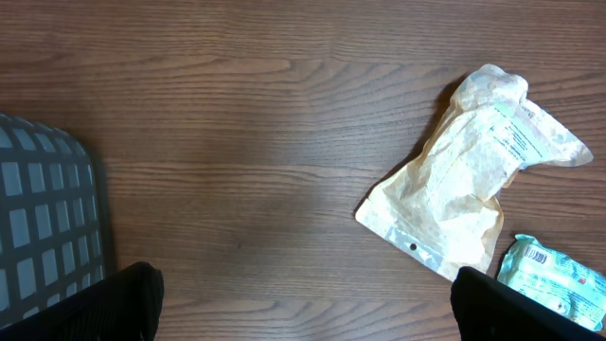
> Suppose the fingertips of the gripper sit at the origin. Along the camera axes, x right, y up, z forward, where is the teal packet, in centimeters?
(27.0, -8.3, 25.2)
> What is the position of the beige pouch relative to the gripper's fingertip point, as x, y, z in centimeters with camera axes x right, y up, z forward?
(13.9, -1.0, 23.5)
